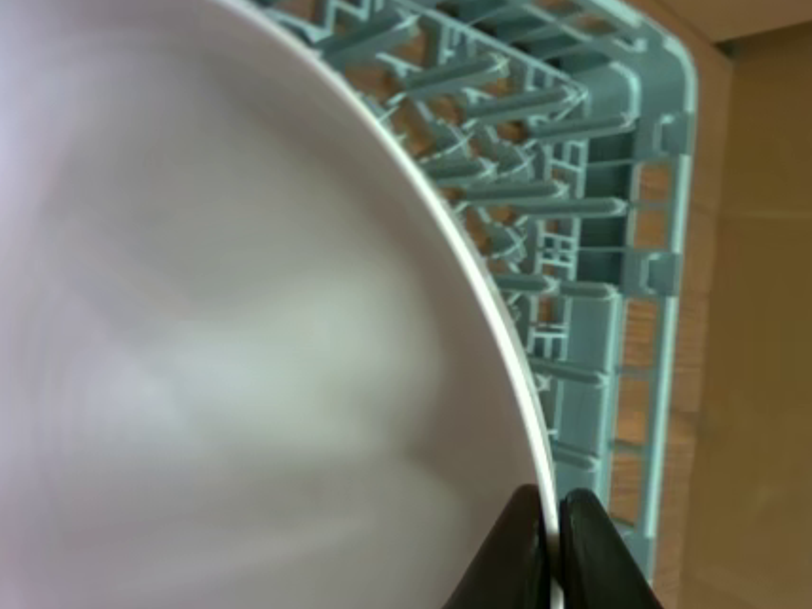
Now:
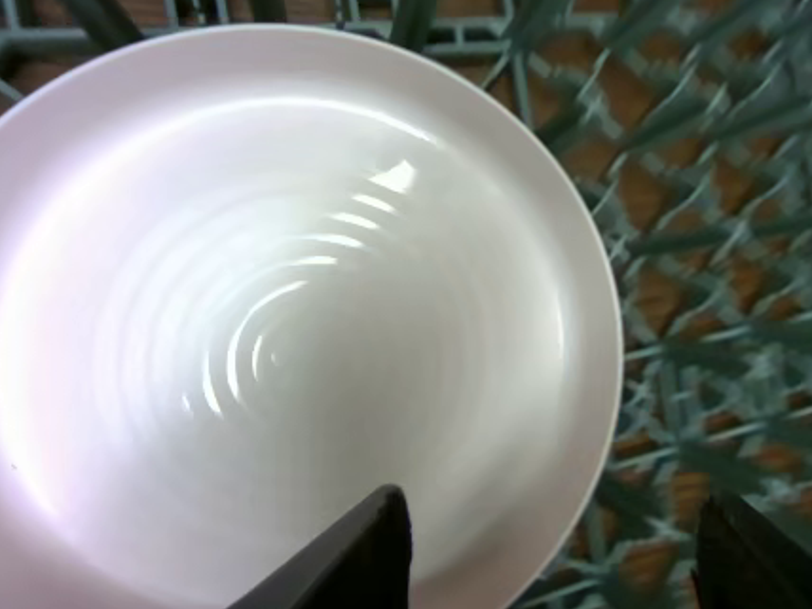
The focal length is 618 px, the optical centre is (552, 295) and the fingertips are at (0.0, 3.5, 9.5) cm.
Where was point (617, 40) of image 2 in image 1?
[413, 90]
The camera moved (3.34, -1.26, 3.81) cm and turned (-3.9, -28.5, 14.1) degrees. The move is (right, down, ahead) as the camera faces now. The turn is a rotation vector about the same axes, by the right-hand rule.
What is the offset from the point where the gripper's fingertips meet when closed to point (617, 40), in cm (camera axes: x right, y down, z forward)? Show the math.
In image 1: (413, 90)
Lens distortion: small
Corrected for the turn = (413, 90) rotated by (3.9, 28.5, -14.1) degrees = (671, 46)
Shift in x = 671 - 617 = 54 px
Pixels from centre = 671 - 552 = 119 px
Depth = (focal length * move right - pixels from centre * move ahead) / shift = (618 * 3.34 - 119 * 3.81) / 54 = (2064.12 - 453.39) / 54 = 1610.73 / 54 = 29.8 cm
Right of the camera = (x - centre x) * depth / focal length = (617 - 552) * 29.8 / 618 = 3.1 cm
Down from the camera = (y - centre y) * depth / focal length = (40 - 295) * 29.8 / 618 = -12.3 cm
Offset = (right, down, depth) - fingertips = (3.1, -12.3, 29.8) - (0.0, 3.5, 9.5) = (3.1, -15.8, 20.3) cm
Between the fingers? no
